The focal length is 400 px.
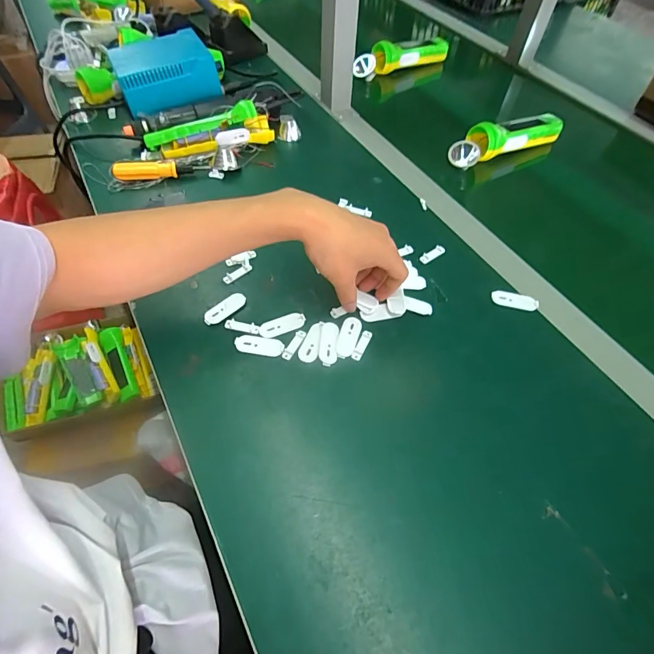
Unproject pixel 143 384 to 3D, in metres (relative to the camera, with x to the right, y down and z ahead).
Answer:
(-0.397, 0.125, 0.857)

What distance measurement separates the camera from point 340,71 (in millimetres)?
718

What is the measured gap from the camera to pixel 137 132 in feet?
1.970

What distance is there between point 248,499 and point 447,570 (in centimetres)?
16.5

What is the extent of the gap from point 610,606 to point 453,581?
112 mm

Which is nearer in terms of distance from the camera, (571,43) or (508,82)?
(508,82)

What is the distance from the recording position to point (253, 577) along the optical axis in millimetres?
295

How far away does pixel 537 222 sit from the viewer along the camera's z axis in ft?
2.074

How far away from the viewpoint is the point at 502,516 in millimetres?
325

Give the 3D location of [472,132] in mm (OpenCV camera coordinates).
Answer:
(228, -304, 622)

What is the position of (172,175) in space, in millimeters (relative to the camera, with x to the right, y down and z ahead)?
(-219, -214, 562)

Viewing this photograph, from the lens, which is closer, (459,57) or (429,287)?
(429,287)

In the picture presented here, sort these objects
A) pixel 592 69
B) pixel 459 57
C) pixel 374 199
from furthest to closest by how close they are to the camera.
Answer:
pixel 459 57 → pixel 592 69 → pixel 374 199

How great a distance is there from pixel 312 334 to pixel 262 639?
0.254 metres

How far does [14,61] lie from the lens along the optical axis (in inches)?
76.08

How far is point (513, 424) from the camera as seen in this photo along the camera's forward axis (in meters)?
0.363

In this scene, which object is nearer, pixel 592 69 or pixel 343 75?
pixel 343 75

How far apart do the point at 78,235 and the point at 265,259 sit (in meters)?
0.206

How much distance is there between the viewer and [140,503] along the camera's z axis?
456 millimetres

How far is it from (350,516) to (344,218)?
253 millimetres

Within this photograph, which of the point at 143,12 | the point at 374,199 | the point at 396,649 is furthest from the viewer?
the point at 143,12

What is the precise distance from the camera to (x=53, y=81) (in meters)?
0.705

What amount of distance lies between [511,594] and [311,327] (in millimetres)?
281
